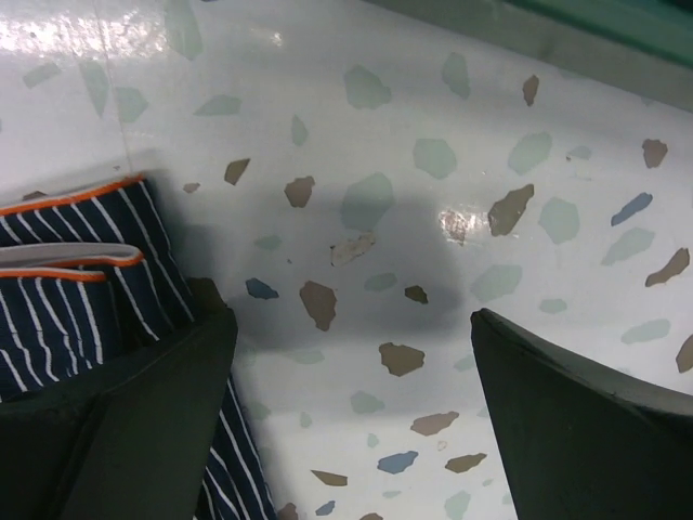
<question>Estimate the distance from the camera to the point at [34, 434]. No need to be exact. Reply in plain English.</question>
<answer>Depth: 2 inches.</answer>
<question>Which one is deeper in the image, the point at [217, 216] or the point at [520, 471]? Reply in plain English.</question>
<answer>That would be the point at [217, 216].</answer>
<question>Estimate depth: the point at [550, 171]. No need to be exact. Reply in plain English.</question>
<answer>The camera is 6 inches from the point at [550, 171].</answer>
<question>What's the range from the camera to the point at [95, 100]? No need to be exact. Reply in plain English.</question>
<answer>Approximately 5 inches.</answer>
<question>Find the real distance, not the image one, between the point at [248, 216] and the point at [95, 100]. No need to be exact. Reply in plain English.</question>
<answer>roughly 2 inches</answer>
<question>What's the length of the vector from the point at [550, 171] to the point at [68, 152]? No need to be exact. Reply in plain English.</question>
<answer>Just about 6 inches.</answer>
<question>How far from the camera would you say the point at [68, 152] is? No need to be exact. Reply in plain English.</question>
<answer>Roughly 5 inches.</answer>
